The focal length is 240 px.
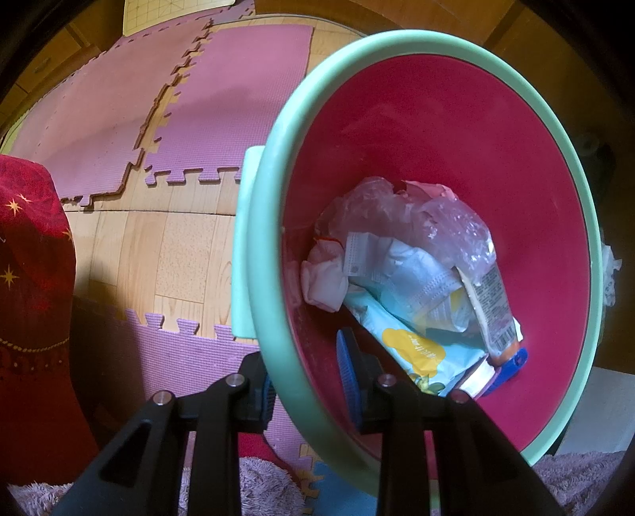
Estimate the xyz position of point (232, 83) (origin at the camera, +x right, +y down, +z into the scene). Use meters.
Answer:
(-0.137, -0.336, 0.329)

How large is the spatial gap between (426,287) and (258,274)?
13.9 cm

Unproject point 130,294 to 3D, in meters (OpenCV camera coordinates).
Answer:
(-0.277, 0.039, 0.302)

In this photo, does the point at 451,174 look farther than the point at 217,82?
No

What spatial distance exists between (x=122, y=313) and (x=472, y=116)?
48.5 centimetres

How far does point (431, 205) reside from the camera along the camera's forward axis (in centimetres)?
14.6

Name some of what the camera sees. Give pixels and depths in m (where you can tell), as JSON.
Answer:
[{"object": "wooden floor", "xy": [179, 253], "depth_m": 0.309}, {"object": "fluffy rug", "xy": [257, 476]}]

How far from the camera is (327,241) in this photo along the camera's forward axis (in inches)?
9.38

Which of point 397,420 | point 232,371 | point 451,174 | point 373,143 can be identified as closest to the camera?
point 397,420

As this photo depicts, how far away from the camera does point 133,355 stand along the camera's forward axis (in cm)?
29.4

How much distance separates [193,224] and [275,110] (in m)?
0.221

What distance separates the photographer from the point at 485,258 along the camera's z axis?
11.0cm

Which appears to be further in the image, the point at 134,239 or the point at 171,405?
the point at 134,239

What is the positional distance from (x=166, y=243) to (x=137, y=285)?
0.083m

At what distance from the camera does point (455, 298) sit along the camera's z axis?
0.484 ft

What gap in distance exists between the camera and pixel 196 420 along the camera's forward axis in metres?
0.063

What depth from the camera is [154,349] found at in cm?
29.7

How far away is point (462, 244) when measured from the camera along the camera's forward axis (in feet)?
0.397
